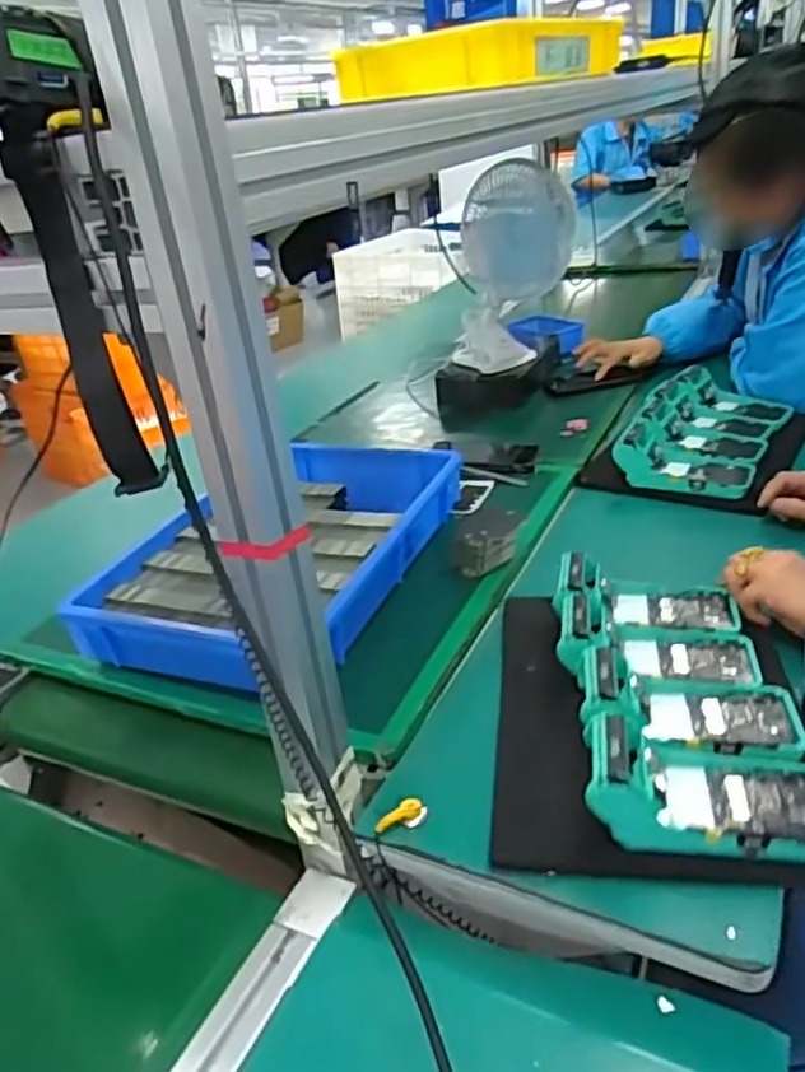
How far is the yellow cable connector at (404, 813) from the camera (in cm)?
63.0
